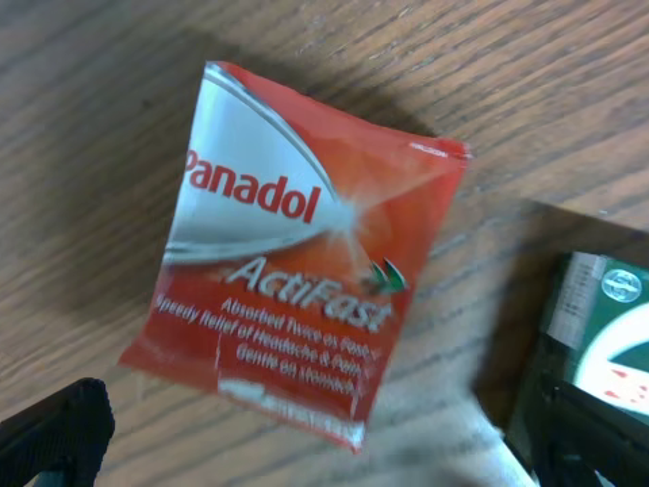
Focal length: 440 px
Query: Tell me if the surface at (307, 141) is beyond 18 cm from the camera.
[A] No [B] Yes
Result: [A]
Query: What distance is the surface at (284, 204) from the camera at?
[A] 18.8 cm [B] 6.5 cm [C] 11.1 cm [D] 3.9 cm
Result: [C]
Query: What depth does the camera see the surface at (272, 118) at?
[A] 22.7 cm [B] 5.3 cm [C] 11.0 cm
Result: [C]
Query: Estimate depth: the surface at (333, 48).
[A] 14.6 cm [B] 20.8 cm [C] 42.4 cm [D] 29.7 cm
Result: [A]
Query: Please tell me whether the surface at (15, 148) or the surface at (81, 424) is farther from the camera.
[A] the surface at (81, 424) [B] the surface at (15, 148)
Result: [B]
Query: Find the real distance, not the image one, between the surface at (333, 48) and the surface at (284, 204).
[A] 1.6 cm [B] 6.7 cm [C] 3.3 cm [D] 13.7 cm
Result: [B]
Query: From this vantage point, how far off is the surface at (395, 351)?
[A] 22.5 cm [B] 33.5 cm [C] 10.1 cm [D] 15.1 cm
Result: [D]
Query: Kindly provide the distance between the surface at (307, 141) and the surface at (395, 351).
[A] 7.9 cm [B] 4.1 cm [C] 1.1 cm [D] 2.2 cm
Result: [A]
